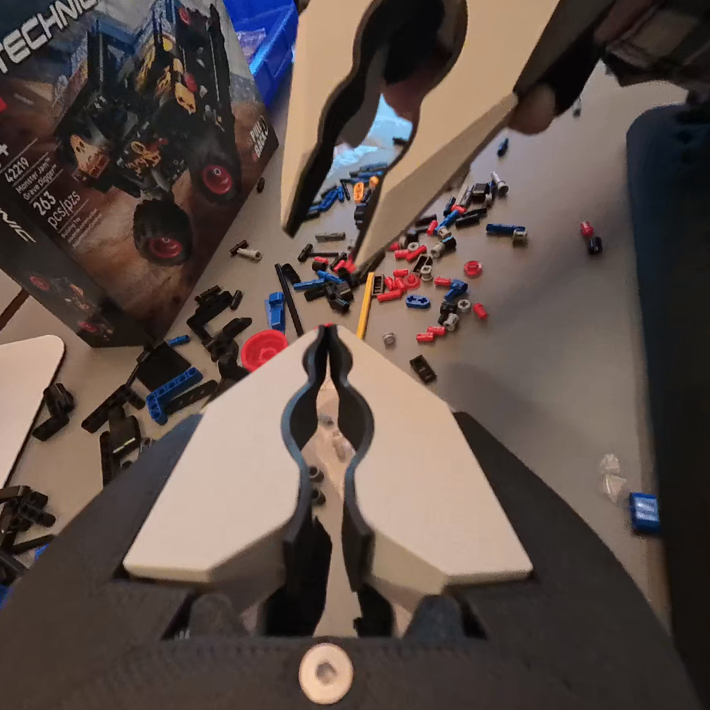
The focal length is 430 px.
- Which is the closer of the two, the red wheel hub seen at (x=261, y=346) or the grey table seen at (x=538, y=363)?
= grey table
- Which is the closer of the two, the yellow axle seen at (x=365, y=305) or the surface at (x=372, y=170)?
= yellow axle seen at (x=365, y=305)
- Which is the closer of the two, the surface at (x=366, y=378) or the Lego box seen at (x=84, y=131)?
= surface at (x=366, y=378)
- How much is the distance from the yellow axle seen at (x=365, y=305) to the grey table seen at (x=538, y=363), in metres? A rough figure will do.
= 0.11
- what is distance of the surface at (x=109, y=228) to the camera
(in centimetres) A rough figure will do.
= 27
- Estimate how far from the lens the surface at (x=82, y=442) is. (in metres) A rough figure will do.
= 0.27
